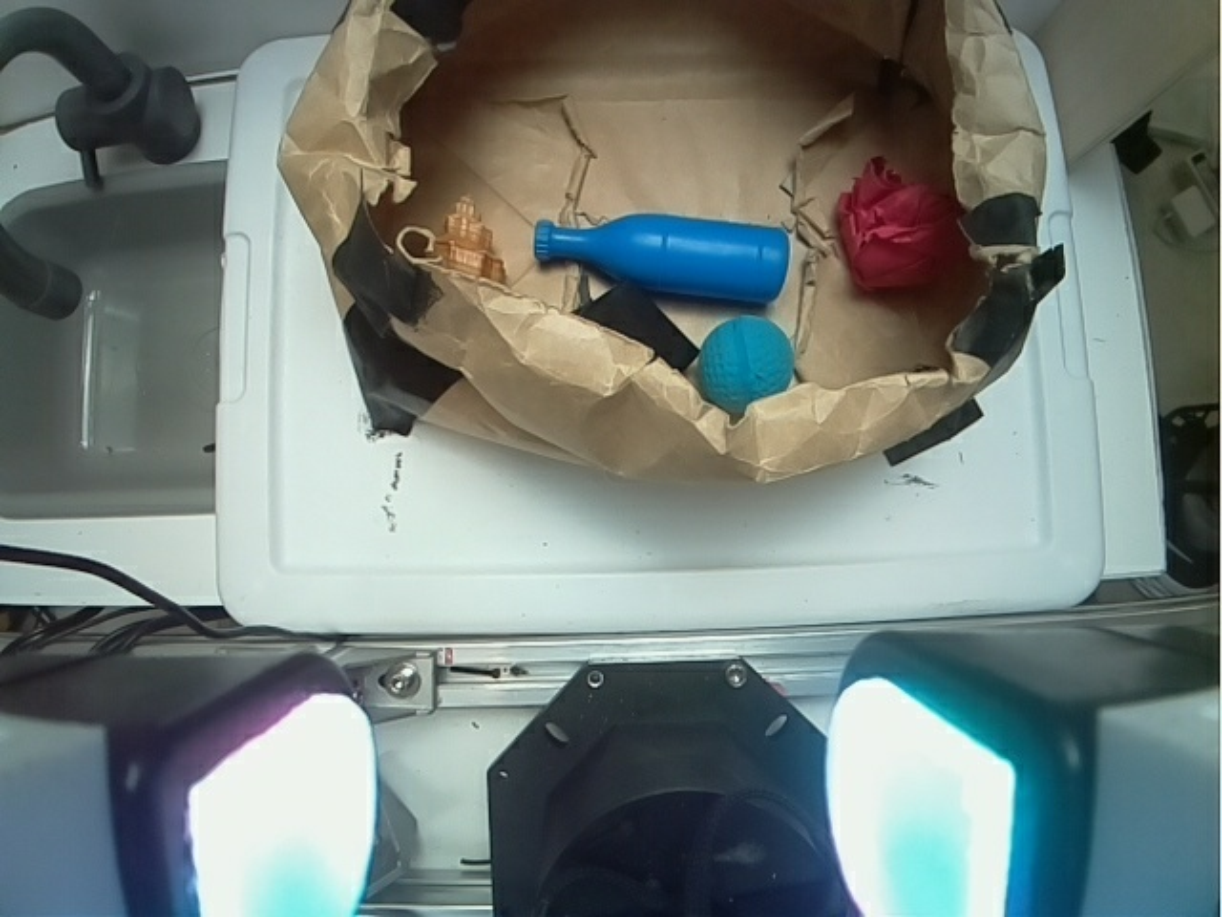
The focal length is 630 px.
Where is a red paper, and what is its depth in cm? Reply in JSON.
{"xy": [902, 234], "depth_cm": 24.8}
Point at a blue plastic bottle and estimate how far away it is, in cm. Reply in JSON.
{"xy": [707, 258], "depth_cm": 27.2}
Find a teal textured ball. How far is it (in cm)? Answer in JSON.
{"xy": [745, 367], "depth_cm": 26.3}
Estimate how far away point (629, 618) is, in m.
0.280
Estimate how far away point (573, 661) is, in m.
0.278
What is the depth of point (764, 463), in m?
0.191
